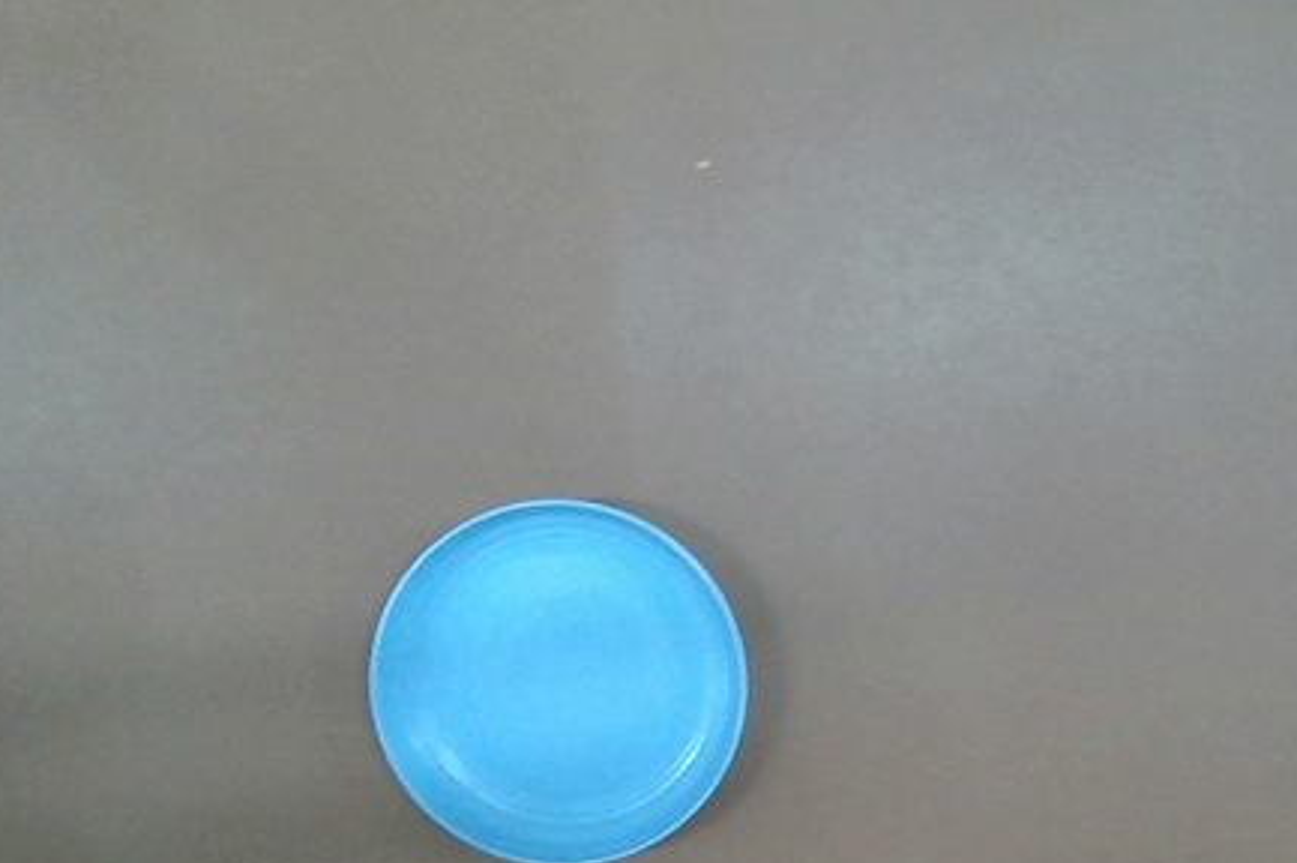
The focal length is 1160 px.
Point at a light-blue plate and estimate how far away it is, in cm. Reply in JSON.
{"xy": [558, 666], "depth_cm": 62.7}
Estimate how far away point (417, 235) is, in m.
0.602
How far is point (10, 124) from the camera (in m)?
0.589
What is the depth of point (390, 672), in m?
0.612
